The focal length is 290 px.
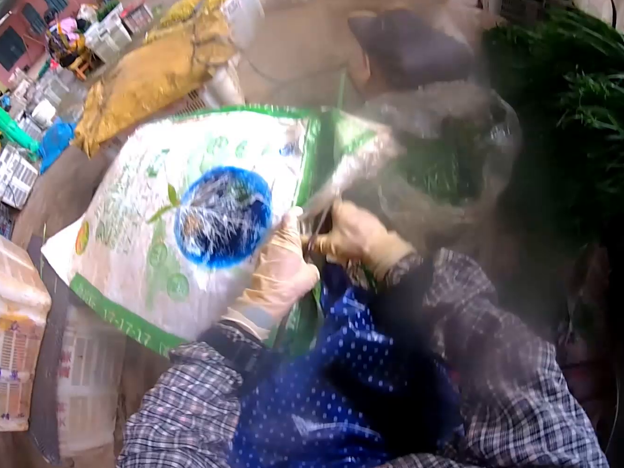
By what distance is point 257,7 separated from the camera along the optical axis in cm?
129.9

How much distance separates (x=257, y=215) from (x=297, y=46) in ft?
3.864

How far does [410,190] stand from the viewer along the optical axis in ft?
2.407

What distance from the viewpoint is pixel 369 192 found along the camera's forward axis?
769mm

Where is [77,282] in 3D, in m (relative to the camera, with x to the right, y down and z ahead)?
(-0.595, 0.143, 0.551)

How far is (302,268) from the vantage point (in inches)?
14.01

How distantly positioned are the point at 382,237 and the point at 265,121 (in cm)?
33.6

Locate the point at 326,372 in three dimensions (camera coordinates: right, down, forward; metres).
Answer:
(0.020, 0.176, 0.336)

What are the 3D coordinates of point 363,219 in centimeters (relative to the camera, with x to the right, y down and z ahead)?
(7.1, -1.9, 39.5)

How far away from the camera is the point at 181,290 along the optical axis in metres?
0.440

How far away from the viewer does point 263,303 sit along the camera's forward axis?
0.316m

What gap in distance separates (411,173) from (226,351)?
0.667 metres

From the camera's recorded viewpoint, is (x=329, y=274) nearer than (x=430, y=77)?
Yes

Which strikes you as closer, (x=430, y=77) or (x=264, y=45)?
(x=430, y=77)

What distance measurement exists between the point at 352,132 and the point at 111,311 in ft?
1.878

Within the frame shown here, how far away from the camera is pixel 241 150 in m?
0.506

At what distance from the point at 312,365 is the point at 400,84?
752mm

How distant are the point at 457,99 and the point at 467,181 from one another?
253mm

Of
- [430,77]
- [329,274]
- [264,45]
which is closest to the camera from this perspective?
[329,274]

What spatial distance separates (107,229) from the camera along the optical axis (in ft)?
1.754

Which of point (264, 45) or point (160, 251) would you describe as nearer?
point (160, 251)

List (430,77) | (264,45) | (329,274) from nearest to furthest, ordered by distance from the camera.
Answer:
(329,274) < (430,77) < (264,45)

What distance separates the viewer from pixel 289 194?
1.495 ft
